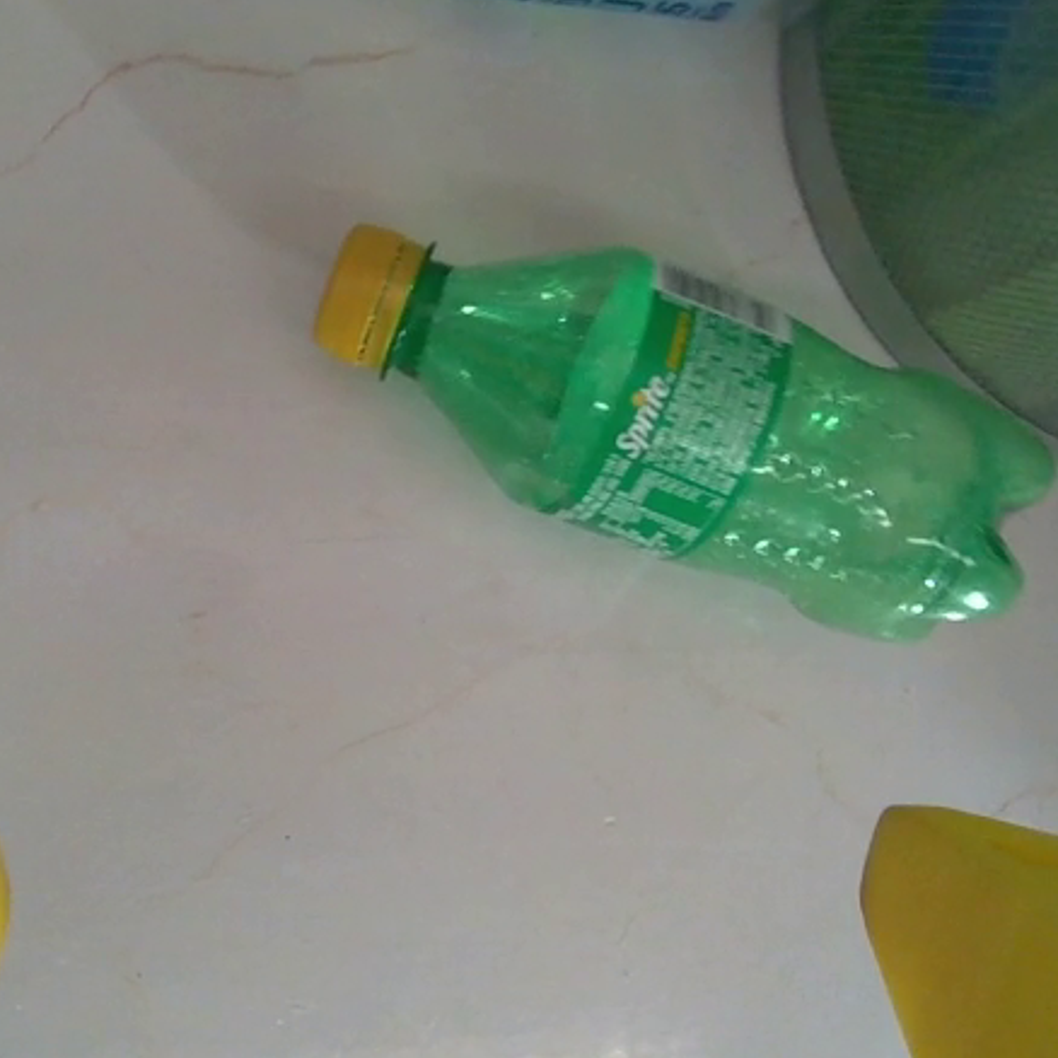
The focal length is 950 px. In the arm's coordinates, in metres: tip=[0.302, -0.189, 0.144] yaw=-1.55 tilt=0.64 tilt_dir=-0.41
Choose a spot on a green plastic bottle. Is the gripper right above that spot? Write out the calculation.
Green plastic bottle: pixel (706, 445)
Where the gripper would land: (266, 728)
Error right in the image ~ 0.079 m
Error up in the image ~ 0.056 m
Image right, in the arm's axes = (cos(yaw), sin(yaw)) = (cos(-1.55), sin(-1.55)) = (0.021, -1.000)
Image up, in the arm's axes = (-sin(yaw), cos(yaw)) = (1.000, 0.021)
Move = error right * image right + error up * image up = 0.079 * (0.021, -1.000) + 0.056 * (1.000, 0.021) = (0.058, -0.078) m
Target = tip + move = (0.302, -0.189) + (0.058, -0.078) = (0.360, -0.267) m
Length of the move = sqrt(0.058**2 + (-0.078)**2) = 0.097 m
Lined up (within 0.02 m)? 0.097 >= 0.02, so no
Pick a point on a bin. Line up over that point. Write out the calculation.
Bin: pixel (1020, 196)
Where the gripper would land: (266, 728)
Error right in the image ~ 0.156 m
Error up in the image ~ 0.114 m
Image right, in the arm's axes = (cos(yaw), sin(yaw)) = (cos(-1.55), sin(-1.55)) = (0.021, -1.000)
Image up, in the arm's axes = (-sin(yaw), cos(yaw)) = (1.000, 0.021)
Move = error right * image right + error up * image up = 0.156 * (0.021, -1.000) + 0.114 * (1.000, 0.021) = (0.117, -0.154) m
Target = tip + move = (0.302, -0.189) + (0.117, -0.154) = (0.419, -0.343) m
Length of the move = sqrt(0.117**2 + (-0.154)**2) = 0.193 m
Lined up before moving (within 0.02 m)? 0.193 >= 0.02, so no
